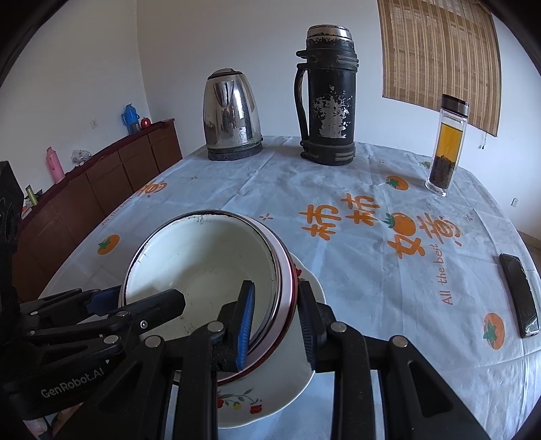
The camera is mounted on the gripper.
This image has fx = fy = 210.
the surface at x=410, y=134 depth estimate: 128.0 cm
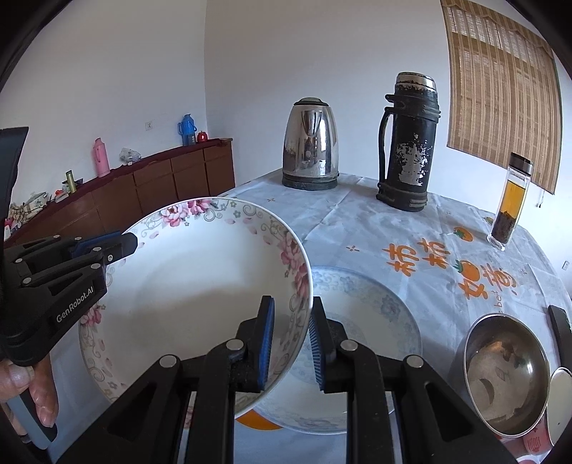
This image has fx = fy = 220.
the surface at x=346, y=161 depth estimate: 172.9 cm
